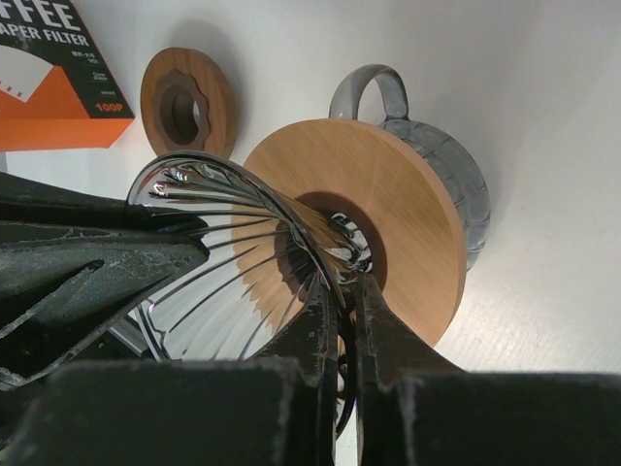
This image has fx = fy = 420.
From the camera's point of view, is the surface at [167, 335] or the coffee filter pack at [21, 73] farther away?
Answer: The coffee filter pack at [21, 73] is the farther one.
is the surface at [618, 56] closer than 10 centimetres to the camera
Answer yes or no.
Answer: No.
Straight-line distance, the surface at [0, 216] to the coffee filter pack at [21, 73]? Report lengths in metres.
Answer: About 0.277 metres, straight-line.
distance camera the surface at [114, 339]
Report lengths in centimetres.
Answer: 56.6 centimetres from the camera.
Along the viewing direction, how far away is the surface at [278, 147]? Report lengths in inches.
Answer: Estimated at 7.4 inches.
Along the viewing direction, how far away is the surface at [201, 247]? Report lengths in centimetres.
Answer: Roughly 16.9 centimetres.
